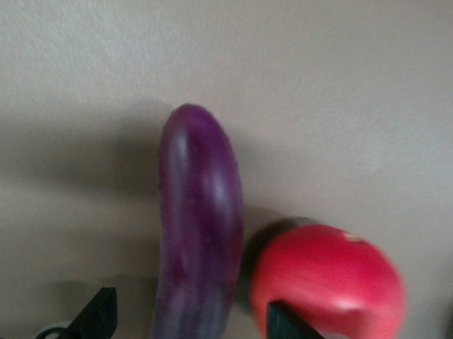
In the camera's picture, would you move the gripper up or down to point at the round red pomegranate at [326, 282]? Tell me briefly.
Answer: Up, as the camera sees it.
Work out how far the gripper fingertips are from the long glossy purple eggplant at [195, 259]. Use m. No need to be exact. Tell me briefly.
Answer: Around 0.05 meters to the long glossy purple eggplant at [195, 259].
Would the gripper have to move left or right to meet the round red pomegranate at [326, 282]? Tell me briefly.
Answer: Right, that's it.
